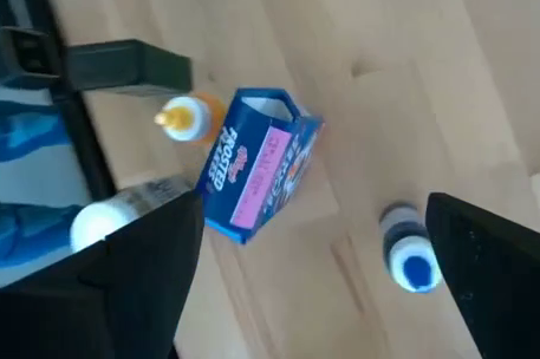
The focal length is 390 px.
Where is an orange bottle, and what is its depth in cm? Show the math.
Pixel: (192, 116)
Endpoints: (187, 140), (192, 94)
Apparent size = √((192 − 187)² + (140 − 94)²) = 46 px
Actual size ≈ 2.8 cm
Distance = focal length × actual size ÷ apparent size = 390 × 2.8 ÷ 46 = 23.7 cm
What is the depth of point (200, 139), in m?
0.243
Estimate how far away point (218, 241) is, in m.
0.337
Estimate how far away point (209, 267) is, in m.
0.340
